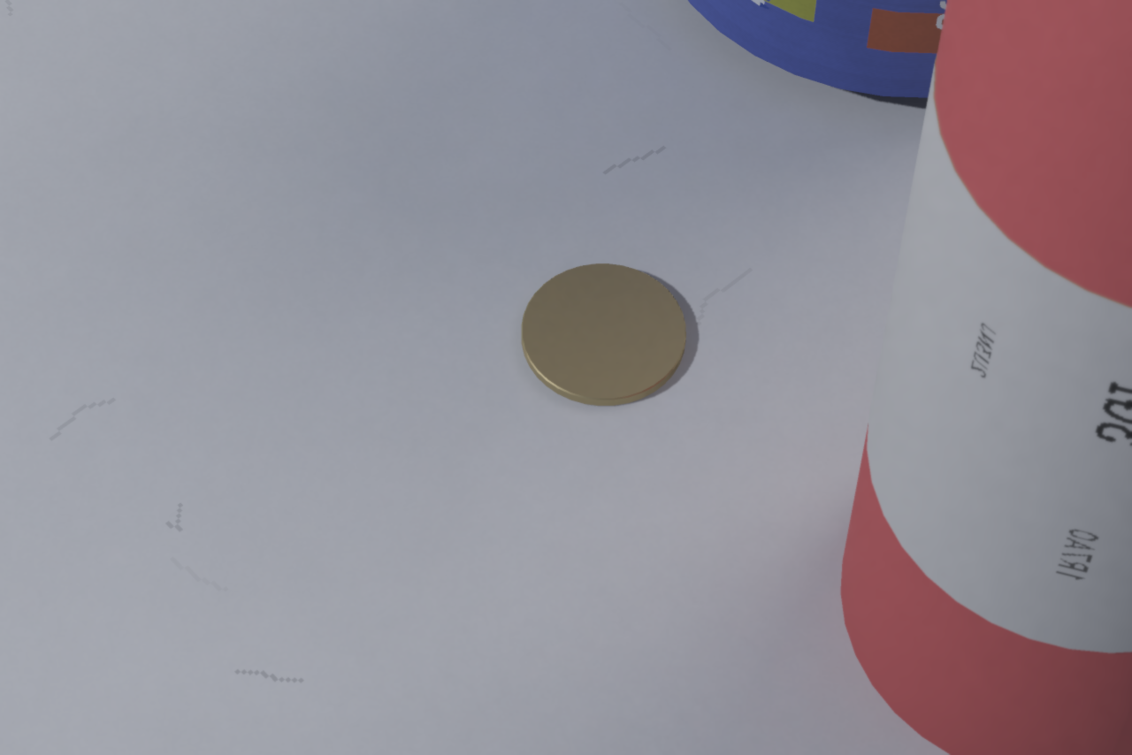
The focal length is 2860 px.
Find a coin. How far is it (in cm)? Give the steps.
Position in the image: (603, 334)
Opposite edges: (521, 334), (685, 334)
Size in the image = 685 − 521 = 164 px
Real size ≈ 2.5 cm
Depth = focal length × real size ÷ size in the image = 2860 × 2.5 ÷ 164 = 43.6 cm
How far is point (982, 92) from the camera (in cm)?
30.1
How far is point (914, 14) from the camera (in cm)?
44.3
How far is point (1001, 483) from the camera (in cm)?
34.4
